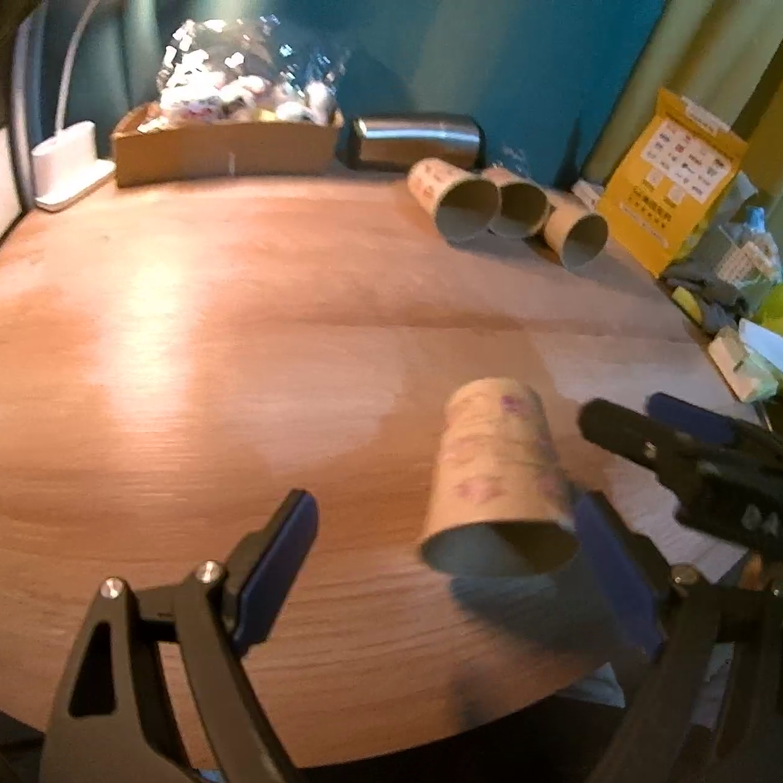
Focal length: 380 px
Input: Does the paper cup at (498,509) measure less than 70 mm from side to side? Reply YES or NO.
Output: YES
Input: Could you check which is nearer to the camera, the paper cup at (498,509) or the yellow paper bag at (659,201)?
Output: paper cup
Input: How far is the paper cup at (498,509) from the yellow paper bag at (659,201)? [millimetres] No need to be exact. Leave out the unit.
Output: 523
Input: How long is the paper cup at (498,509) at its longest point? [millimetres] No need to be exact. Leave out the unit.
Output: 99
